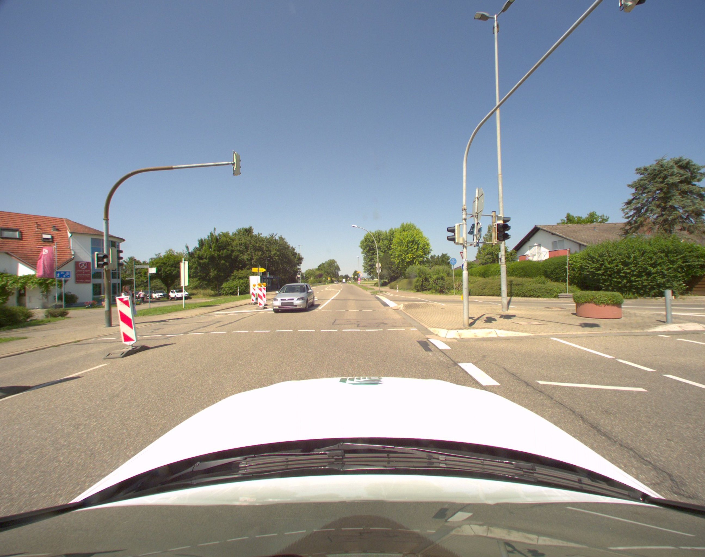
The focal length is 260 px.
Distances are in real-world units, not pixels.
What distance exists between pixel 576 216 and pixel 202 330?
215 feet

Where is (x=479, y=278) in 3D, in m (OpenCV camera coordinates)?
(12.62, 0.16, 27.39)

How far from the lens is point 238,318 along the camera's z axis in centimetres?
1124

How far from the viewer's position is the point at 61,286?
1071 inches

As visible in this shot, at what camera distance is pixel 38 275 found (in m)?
25.8

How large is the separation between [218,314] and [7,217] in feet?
112

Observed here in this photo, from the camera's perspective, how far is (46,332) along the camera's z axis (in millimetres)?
9455

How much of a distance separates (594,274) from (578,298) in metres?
8.43

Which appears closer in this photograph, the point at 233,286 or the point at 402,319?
the point at 402,319

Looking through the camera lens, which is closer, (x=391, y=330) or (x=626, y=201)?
(x=391, y=330)

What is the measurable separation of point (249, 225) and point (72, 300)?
2454 centimetres

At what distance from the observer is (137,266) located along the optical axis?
2055cm

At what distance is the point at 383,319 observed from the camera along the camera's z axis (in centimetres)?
1010

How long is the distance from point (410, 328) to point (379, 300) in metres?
11.4

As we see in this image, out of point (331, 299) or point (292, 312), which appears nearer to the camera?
point (292, 312)

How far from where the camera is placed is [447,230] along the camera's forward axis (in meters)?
8.30

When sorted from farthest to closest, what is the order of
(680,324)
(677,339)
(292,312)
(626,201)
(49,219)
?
(49,219), (626,201), (292,312), (680,324), (677,339)

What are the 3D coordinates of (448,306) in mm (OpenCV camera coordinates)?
(4682, 1486, 13496)

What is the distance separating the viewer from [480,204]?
723cm

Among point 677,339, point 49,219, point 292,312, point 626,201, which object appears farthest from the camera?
point 49,219

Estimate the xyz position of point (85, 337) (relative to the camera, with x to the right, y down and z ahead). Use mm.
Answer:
(-8590, 1902, 8325)

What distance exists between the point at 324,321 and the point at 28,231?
127 feet

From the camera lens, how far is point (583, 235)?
2650 centimetres
